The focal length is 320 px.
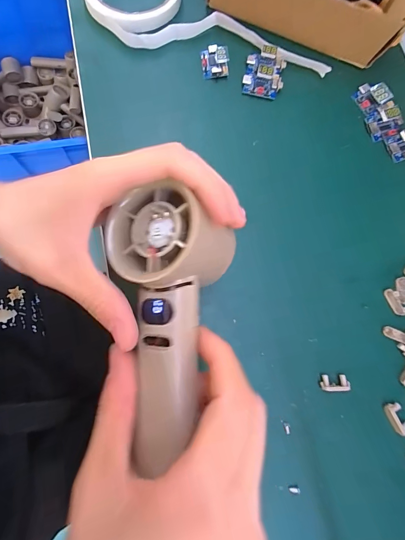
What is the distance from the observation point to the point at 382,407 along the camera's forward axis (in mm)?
251

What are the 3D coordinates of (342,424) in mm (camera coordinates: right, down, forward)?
(91, 98, 248)

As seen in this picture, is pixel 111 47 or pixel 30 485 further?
pixel 30 485

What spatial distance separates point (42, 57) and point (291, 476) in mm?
1100

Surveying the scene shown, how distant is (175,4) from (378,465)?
0.388 metres

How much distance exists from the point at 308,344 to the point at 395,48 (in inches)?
11.09

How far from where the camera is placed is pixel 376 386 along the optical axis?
0.829 ft

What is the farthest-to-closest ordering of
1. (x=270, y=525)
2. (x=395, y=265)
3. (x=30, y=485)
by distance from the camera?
(x=30, y=485) > (x=395, y=265) > (x=270, y=525)

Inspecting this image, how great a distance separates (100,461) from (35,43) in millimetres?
1052

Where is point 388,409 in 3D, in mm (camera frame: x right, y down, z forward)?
(122, 89, 249)

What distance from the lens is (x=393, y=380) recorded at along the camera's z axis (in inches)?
10.05

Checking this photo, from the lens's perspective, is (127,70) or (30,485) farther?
(30,485)

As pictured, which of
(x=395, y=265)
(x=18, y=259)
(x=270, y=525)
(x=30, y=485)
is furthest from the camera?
(x=30, y=485)

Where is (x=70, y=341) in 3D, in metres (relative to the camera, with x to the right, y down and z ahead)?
(-0.140, 0.070, 0.339)

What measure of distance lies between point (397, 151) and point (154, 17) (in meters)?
0.239

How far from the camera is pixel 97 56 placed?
9.94 inches

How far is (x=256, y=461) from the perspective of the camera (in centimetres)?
15.3

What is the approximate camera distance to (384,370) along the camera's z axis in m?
0.255

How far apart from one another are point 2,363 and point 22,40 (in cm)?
91.4

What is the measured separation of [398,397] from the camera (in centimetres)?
25.3

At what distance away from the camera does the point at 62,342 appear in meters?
0.337

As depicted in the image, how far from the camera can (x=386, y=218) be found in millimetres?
270

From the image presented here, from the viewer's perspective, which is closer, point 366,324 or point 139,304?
point 139,304
